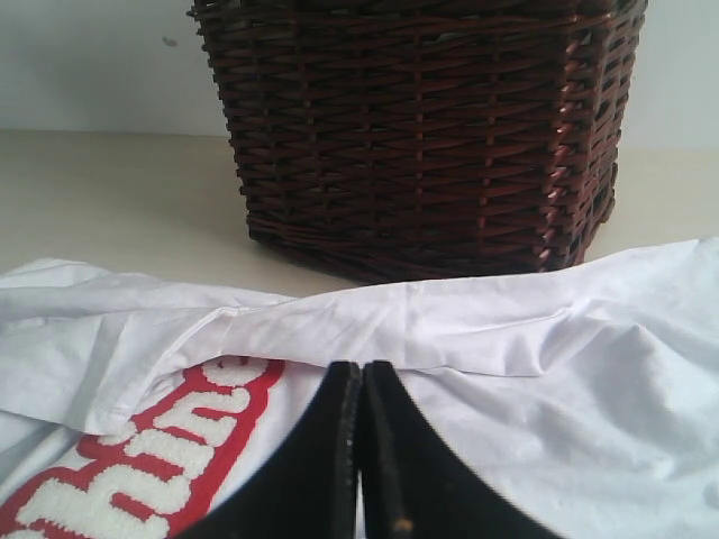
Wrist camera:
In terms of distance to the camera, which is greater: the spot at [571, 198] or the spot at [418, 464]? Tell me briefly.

It would be the spot at [571, 198].

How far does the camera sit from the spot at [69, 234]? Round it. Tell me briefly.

About 56 cm from the camera.

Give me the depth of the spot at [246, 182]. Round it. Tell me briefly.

The camera is 46 cm from the spot at [246, 182].

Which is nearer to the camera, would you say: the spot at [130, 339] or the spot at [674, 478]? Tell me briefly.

The nearer one is the spot at [674, 478].

